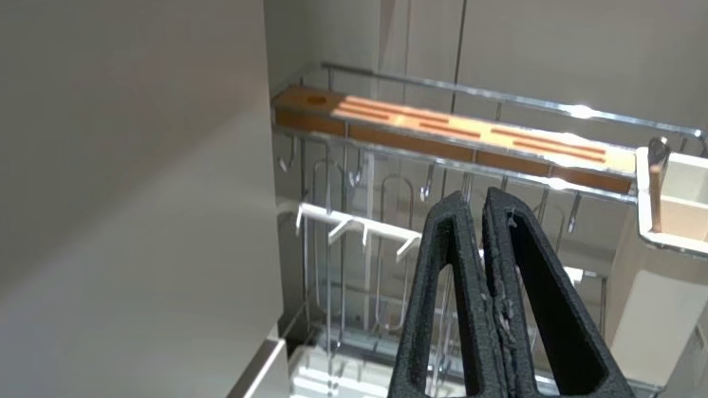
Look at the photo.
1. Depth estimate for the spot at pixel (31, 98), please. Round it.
10 inches
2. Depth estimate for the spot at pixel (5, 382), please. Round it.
11 inches
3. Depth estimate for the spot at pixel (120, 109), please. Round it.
12 inches
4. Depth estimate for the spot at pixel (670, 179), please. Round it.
22 inches
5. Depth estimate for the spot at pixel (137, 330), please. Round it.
14 inches
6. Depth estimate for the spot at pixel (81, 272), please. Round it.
12 inches
